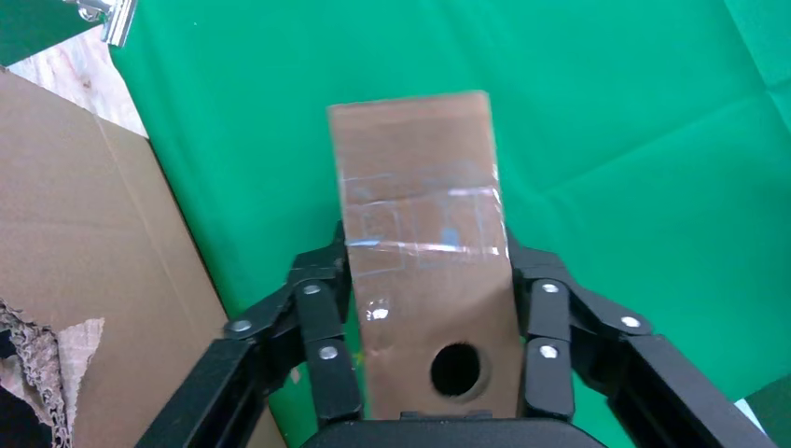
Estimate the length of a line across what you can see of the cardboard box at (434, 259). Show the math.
Physical size ≈ 5.1 cm
Edge pixels: (352, 270), (505, 250)
Size in the image = √((505 − 352)² + (270 − 250)²) = 154 px
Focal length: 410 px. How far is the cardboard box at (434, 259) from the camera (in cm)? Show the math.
Depth = focal length × physical size / size in the image = 410 × 5.1 / 154 = 13.6 cm
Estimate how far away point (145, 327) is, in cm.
23.6
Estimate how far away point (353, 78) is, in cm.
35.4
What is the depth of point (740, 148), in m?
0.40
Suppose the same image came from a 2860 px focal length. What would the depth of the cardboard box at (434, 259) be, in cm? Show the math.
Depth = focal length × physical size / size in the image = 2860 × 5.1 / 154 = 94.7 cm
